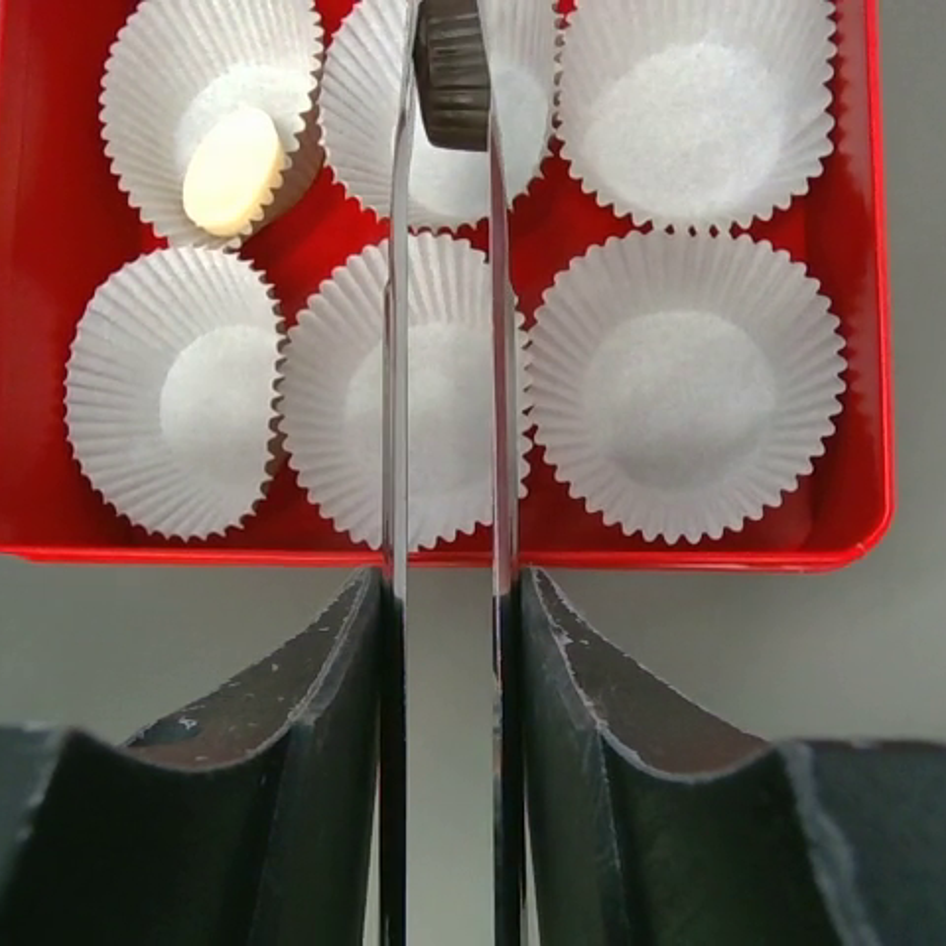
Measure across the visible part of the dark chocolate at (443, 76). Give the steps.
Physical size ≈ 1.4 cm
Opposite edges: (417, 80), (487, 71)
Size in pixels = sqrt((487 - 417)^2 + (80 - 71)^2) = 71 px
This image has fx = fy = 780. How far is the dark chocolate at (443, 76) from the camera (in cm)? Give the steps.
Distance = focal length * physical size / size in pixels = 780 * 1.4 / 71 = 15.4 cm
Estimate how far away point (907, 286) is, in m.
0.202
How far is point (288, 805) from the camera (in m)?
0.060
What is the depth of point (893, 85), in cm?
20.8
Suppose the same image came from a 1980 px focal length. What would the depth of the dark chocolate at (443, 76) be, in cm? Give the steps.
Distance = focal length * physical size / size in pixels = 1980 * 1.4 / 71 = 39.0 cm
